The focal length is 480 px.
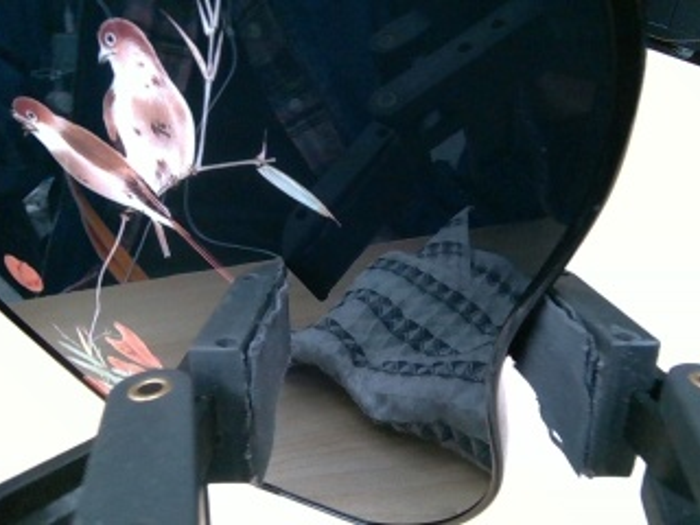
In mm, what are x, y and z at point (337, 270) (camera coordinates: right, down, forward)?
(-2, 2, 97)

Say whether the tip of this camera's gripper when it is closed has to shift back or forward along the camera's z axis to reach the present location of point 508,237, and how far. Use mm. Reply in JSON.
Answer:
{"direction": "back", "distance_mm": 31}

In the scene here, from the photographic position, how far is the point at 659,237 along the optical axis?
0.254 m

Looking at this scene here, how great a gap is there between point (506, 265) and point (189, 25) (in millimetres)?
70

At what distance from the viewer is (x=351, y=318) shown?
0.100 meters

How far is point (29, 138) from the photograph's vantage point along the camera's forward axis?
0.118 metres

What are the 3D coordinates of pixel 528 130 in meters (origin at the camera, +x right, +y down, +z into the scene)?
(0.027, -0.020, 0.072)

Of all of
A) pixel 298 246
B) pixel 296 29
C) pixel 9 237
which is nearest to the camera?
pixel 296 29

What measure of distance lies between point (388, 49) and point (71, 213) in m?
0.101

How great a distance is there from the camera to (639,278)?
0.787 ft

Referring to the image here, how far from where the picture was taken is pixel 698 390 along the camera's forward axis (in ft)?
0.202

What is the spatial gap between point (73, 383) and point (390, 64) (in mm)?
266

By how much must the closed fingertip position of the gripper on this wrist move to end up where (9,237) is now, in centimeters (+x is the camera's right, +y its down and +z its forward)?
(-11.7, -1.4, 3.7)

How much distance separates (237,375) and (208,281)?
0.184 feet

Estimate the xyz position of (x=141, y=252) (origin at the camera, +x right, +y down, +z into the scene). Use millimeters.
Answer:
(-55, -3, 128)

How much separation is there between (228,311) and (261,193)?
2.6 centimetres

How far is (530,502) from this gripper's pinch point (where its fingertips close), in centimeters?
13.0

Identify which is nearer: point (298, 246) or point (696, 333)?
point (298, 246)

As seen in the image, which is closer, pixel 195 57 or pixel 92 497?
pixel 92 497

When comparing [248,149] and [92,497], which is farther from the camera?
[248,149]

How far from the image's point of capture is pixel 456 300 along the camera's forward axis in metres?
0.089

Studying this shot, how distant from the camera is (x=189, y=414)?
6.1 cm

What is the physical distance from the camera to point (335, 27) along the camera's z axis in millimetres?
76

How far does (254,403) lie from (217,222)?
0.047 m

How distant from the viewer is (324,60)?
0.079m

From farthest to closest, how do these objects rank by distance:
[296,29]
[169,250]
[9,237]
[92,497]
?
[9,237] → [169,250] → [296,29] → [92,497]

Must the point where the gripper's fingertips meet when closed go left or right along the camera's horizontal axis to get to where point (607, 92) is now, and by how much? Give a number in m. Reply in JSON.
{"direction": "right", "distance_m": 0.024}
